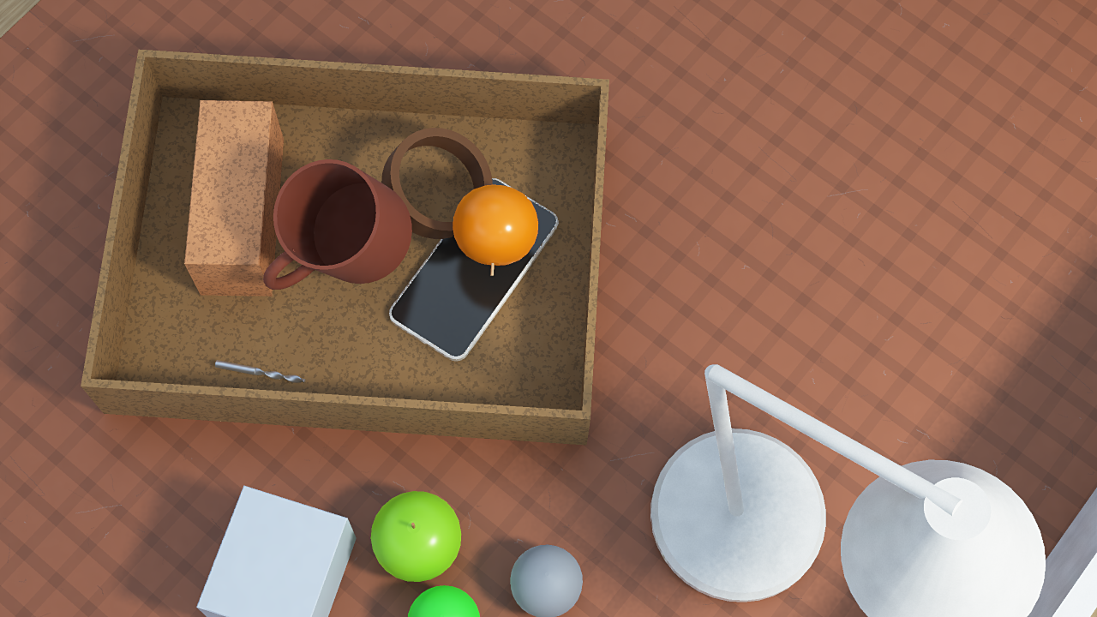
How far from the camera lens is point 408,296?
136.8cm

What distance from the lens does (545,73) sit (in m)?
1.46

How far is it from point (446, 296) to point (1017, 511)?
0.53m

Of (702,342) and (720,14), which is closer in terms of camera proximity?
(702,342)

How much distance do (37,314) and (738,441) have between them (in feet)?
1.96

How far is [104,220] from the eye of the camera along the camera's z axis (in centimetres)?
139.9

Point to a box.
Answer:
[234, 197]

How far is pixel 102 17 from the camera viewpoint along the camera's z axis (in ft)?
4.82

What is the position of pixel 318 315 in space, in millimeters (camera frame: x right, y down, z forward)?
(-194, 6, 1369)

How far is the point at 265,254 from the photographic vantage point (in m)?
1.33

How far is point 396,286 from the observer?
4.526 ft

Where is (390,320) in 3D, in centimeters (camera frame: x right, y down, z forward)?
(-13.4, 1.0, 136.9)

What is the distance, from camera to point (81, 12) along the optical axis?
1470mm

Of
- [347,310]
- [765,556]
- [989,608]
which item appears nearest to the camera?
[989,608]

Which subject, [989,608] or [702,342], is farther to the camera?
[702,342]

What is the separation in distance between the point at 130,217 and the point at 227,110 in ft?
0.40

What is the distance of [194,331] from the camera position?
1362mm

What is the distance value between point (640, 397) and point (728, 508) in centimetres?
12.1
